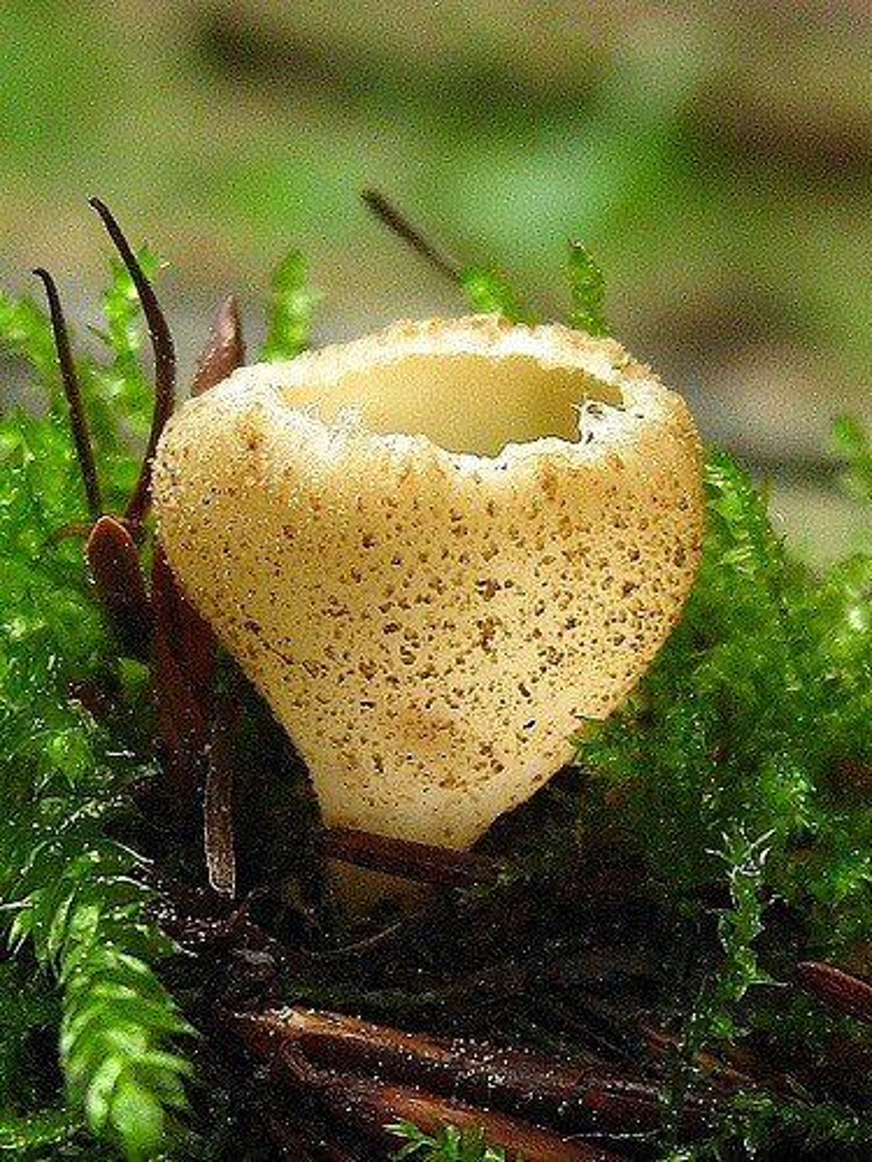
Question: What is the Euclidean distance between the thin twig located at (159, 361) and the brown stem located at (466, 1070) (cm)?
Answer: 2.0 centimeters

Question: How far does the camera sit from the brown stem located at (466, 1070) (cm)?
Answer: 5.3 centimeters

